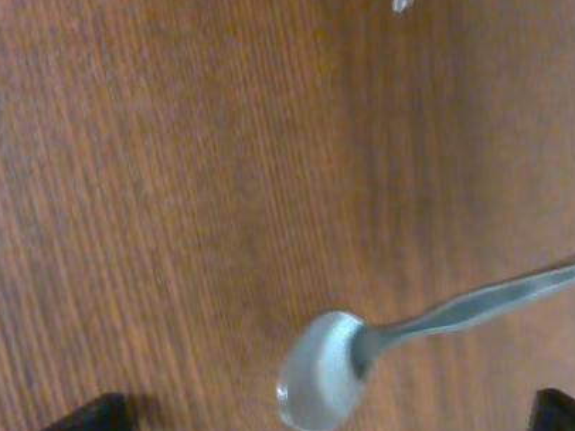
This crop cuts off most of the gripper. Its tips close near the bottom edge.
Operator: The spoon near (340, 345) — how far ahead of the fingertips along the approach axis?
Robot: 3.3 cm.
